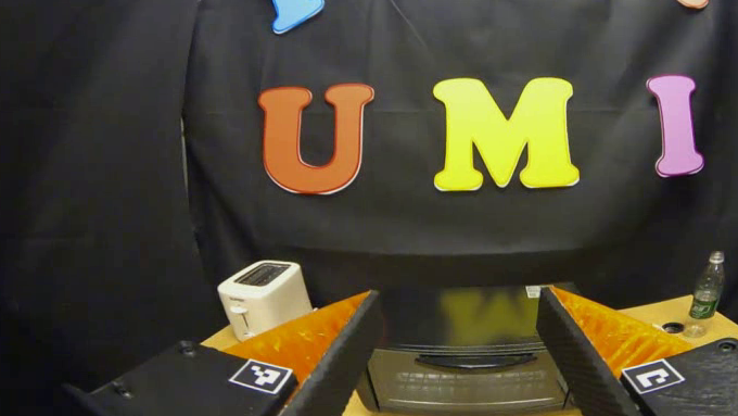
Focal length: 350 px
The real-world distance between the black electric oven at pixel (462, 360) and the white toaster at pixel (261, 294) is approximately 38.9 centimetres.
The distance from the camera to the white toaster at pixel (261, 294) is 59.9 centimetres.
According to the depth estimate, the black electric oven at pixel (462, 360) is 34.2 centimetres from the camera.
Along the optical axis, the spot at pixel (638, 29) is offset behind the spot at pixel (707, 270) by 18.8 centimetres.
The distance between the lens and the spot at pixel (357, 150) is 78.7 centimetres.
